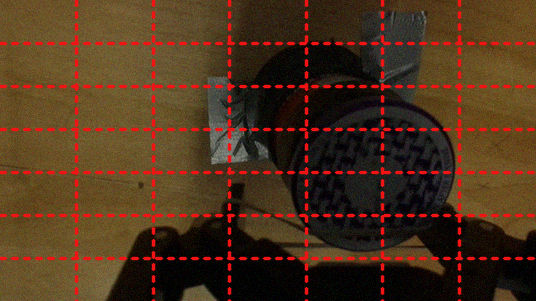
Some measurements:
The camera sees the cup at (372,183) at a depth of 5 inches.
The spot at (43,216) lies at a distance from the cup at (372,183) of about 11 inches.
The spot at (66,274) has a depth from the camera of 11 inches.
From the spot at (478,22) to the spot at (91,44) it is 11 inches.
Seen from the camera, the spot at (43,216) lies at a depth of 10 inches.
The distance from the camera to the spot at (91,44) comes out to 9 inches.
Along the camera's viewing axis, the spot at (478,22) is 9 inches out.
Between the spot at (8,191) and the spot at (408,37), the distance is 13 inches.
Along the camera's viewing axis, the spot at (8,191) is 10 inches out.
